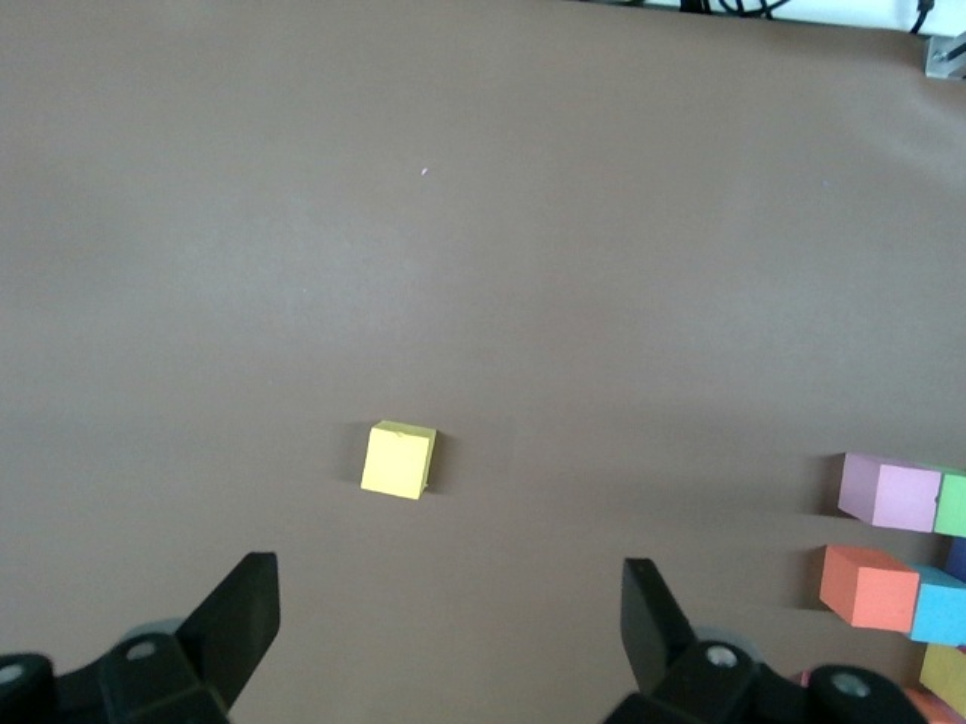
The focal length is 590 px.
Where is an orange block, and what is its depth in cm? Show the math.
Location: (870, 587)
Edge pixels: (864, 626), (874, 549)
Apparent span = √((874 − 864)² + (626 − 549)²) = 78 px
Physical span ≈ 8.3 cm
Distance = focal length × physical span ÷ apparent span = 590 × 8.3 ÷ 78 = 62.8 cm
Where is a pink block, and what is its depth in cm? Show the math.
Location: (891, 493)
Edge pixels: (883, 527), (895, 460)
Apparent span = √((895 − 883)² + (527 − 460)²) = 68 px
Physical span ≈ 6.7 cm
Distance = focal length × physical span ÷ apparent span = 590 × 6.7 ÷ 68 = 58.1 cm
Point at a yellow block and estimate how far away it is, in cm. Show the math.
Location: (400, 448)
Edge pixels: (368, 453), (428, 465)
Apparent span = √((428 − 368)² + (465 − 453)²) = 61 px
Physical span ≈ 6.2 cm
Distance = focal length × physical span ÷ apparent span = 590 × 6.2 ÷ 61 = 60.0 cm
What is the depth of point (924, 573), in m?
0.606
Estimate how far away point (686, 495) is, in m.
0.636
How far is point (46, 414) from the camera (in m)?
0.646
